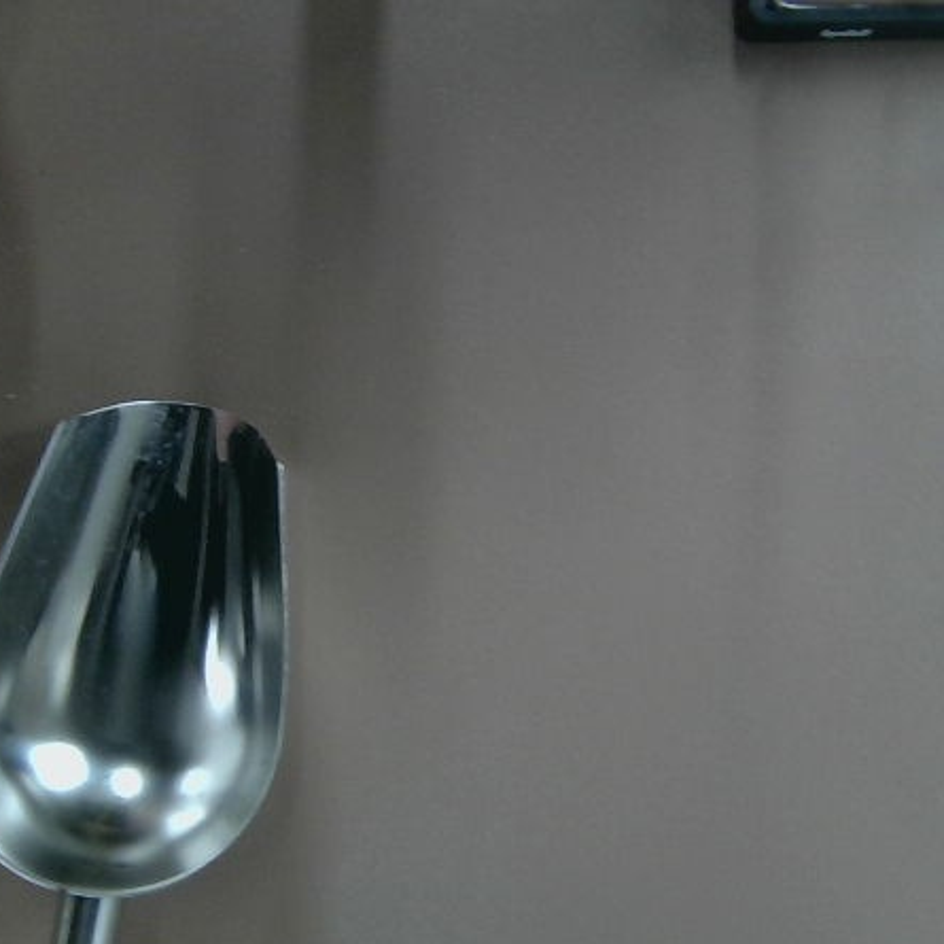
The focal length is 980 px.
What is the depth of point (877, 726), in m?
0.344
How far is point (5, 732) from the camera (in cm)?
28.5
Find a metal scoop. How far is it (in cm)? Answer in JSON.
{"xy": [113, 726], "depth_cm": 29.0}
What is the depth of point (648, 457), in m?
0.332
